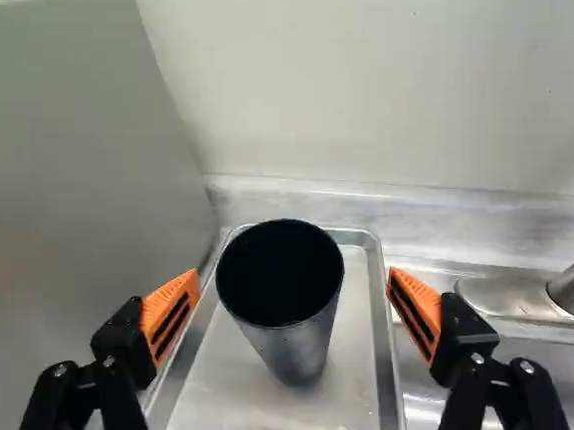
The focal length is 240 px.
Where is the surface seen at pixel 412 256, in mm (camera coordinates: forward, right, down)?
(367, 195, 66)

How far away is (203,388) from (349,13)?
0.415m

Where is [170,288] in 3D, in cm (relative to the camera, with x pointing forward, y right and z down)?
(14.8, -7.3, 4.6)

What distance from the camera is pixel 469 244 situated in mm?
351

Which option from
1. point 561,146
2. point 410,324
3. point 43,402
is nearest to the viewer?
point 43,402

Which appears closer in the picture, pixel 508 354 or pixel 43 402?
pixel 43 402

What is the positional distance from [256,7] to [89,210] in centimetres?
24.8

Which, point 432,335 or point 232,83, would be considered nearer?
point 432,335

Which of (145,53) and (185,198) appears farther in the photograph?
(185,198)

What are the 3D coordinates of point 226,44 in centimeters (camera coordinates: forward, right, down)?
(27.2, -6.9, -19.3)

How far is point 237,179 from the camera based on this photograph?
0.384m

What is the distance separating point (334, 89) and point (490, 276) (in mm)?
332

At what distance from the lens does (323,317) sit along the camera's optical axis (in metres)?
0.145

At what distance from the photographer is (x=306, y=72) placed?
0.900 feet

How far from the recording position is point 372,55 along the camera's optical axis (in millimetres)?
251

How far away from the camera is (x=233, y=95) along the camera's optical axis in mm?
309

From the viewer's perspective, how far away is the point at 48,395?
0.089m

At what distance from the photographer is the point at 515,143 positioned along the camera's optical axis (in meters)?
0.276

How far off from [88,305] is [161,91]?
0.202 m

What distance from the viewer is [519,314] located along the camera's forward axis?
0.280 m

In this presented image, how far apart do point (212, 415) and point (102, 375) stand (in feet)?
0.635

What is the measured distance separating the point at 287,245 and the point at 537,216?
1.146 feet

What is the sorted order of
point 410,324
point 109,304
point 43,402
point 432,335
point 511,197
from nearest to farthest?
point 43,402, point 432,335, point 410,324, point 109,304, point 511,197
